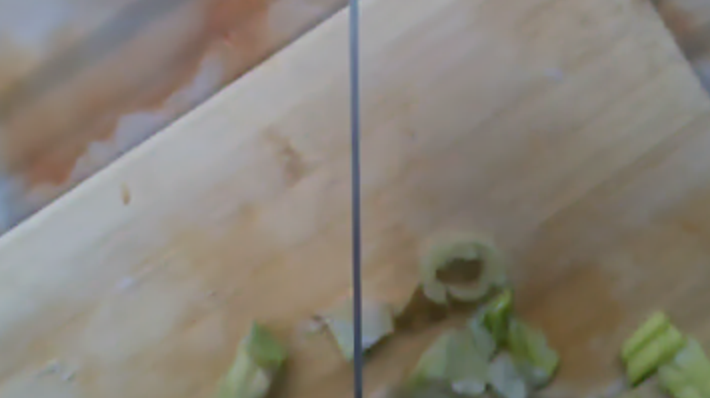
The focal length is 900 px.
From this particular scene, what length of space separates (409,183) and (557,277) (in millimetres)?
60

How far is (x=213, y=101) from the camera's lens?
0.975ft

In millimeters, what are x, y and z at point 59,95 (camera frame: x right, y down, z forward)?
(-101, -35, 311)

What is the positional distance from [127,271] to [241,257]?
0.037 metres

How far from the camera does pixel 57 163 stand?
1.022ft

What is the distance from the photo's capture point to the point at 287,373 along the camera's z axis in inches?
11.80

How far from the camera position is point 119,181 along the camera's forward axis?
29.5 cm

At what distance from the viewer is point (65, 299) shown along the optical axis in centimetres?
29.5

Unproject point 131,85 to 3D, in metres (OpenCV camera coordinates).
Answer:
(-0.077, -0.039, 0.312)

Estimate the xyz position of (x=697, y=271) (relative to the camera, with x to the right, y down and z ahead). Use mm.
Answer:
(117, 25, 306)

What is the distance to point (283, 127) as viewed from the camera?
298 mm

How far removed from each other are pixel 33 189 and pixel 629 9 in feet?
0.691

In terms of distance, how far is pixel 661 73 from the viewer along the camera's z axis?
304mm

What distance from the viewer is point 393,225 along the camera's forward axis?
30.0 centimetres

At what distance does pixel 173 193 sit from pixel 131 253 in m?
0.024

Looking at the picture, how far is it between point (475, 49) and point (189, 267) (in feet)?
0.390

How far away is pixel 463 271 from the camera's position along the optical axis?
302mm

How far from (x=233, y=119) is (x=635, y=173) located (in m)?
0.136
